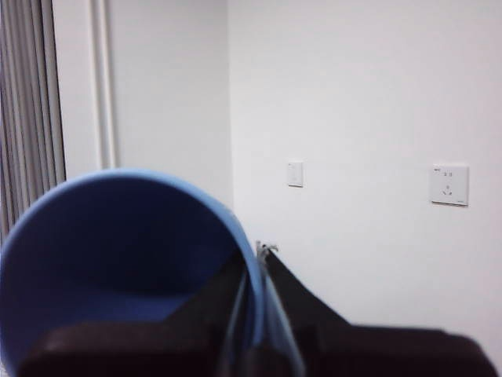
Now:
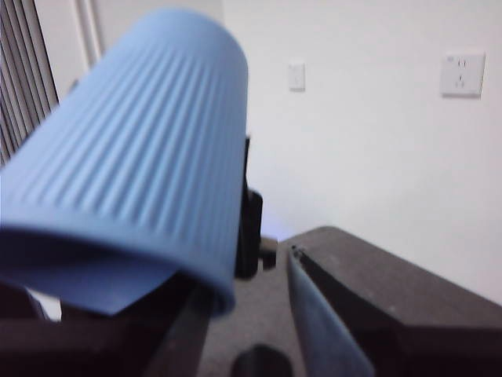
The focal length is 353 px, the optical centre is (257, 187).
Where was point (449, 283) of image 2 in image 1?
out of view
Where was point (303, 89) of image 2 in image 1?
[301, 187]
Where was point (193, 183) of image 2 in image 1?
moved
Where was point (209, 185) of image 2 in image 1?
moved
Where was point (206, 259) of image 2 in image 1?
moved
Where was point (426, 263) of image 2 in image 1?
hidden
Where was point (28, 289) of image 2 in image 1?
moved
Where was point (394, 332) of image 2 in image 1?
on the gripper
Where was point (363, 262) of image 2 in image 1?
hidden
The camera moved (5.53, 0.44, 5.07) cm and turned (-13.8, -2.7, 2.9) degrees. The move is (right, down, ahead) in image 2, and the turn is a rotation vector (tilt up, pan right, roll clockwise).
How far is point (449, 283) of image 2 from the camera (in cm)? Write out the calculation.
Match in image 1: out of view, so can't triangulate
Depth by eye ≈ 82.2 cm
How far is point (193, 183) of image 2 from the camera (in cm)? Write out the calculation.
Match in image 1: it moved, so can't triangulate
Depth by eye ≈ 8.2 cm
